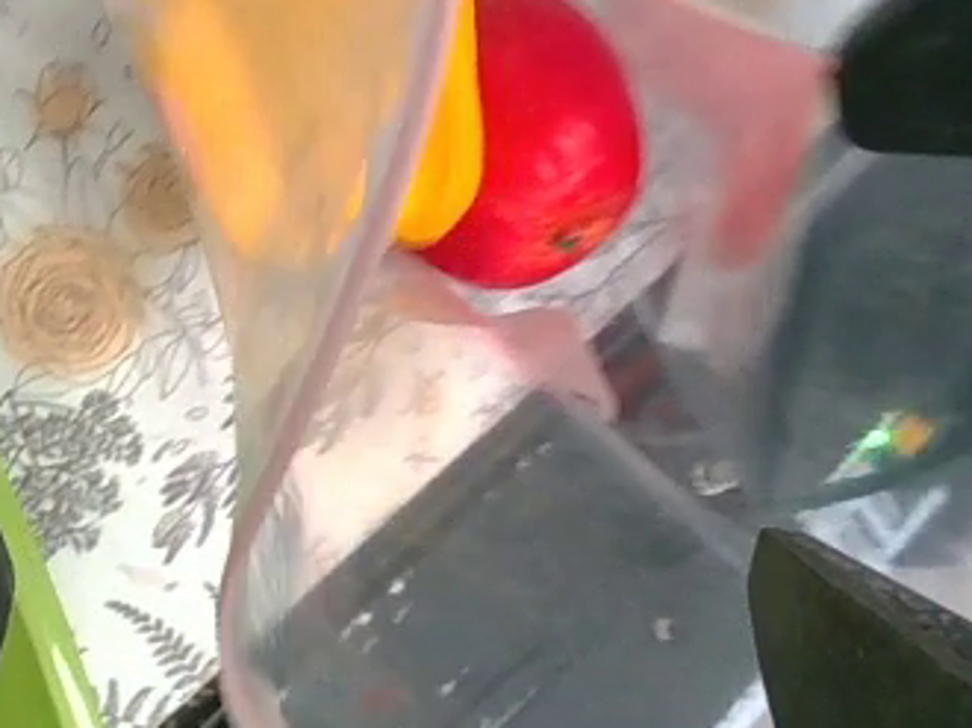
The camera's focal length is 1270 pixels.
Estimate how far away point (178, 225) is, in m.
0.358
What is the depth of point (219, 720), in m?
0.365
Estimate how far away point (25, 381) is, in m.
0.342
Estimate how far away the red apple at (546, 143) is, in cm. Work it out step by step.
Physical size: about 7.3 cm
Endpoints: (516, 287), (575, 7)
Apparent size = sqrt((575 - 516)^2 + (287 - 7)^2) = 286 px
Distance = focal length * physical size / apparent size = 1270 * 7.3 / 286 = 32.4 cm
